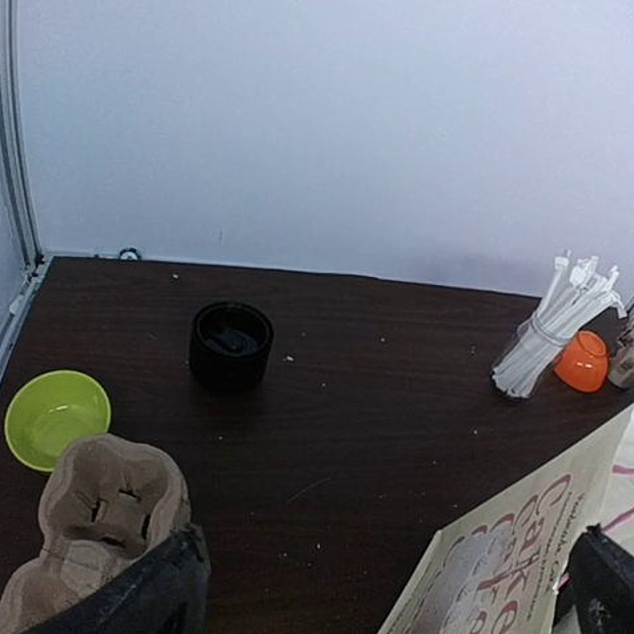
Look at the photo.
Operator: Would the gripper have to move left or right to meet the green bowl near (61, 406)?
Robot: left
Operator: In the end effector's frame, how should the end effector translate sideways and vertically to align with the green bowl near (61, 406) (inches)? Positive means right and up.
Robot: (-13.2, -5.5)
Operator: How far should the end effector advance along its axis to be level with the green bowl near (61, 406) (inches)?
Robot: 9.4
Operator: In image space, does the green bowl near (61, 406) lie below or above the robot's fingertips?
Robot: above
